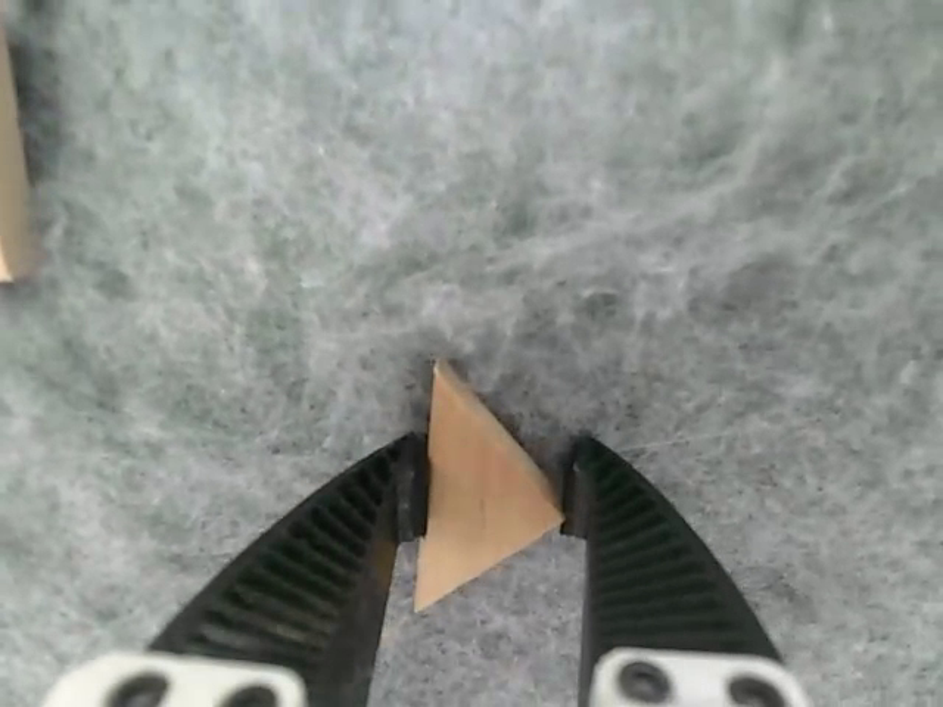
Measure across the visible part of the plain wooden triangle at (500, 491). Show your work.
Actual size ≈ 2.2 cm
Edge pixels: (429, 485), (555, 496)
Size in the image = sqrt((555 - 429)^2 + (496 - 485)^2) = 126 px
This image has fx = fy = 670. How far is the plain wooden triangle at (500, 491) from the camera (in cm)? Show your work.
Depth = focal length * actual size / size in the image = 670 * 2.2 / 126 = 11.7 cm
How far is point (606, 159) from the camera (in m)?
0.100
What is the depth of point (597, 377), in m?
0.114
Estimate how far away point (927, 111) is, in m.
0.098
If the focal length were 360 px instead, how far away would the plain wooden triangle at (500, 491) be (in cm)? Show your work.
Depth = focal length * actual size / size in the image = 360 * 2.2 / 126 = 6.3 cm
